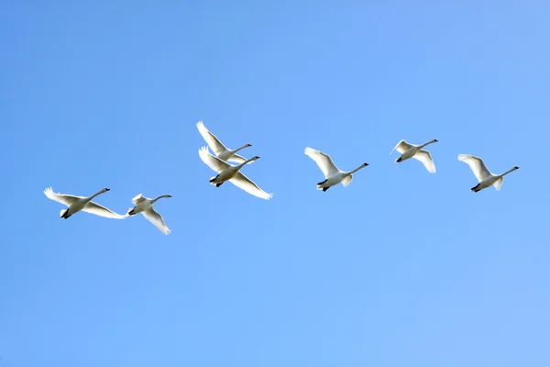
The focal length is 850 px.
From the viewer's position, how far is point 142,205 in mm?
55250

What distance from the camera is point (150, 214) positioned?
185 feet

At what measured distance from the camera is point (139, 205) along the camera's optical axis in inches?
2168

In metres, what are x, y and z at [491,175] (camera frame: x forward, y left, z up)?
(60.97, -15.47, 0.56)

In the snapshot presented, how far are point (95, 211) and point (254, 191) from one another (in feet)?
35.2

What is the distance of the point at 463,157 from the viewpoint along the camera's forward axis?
198 ft

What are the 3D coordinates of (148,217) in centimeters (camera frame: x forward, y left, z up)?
(5659, 841, -228)

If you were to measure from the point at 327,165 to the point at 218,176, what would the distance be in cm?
738

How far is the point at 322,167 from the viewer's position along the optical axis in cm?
5678

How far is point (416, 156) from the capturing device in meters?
61.2

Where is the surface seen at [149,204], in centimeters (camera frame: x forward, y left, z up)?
(5584, 818, -135)

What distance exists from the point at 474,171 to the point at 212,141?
18822 mm

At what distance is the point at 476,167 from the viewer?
6091 cm

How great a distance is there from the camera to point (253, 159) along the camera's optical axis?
58344 mm

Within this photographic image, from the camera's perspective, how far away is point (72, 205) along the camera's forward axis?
5234cm
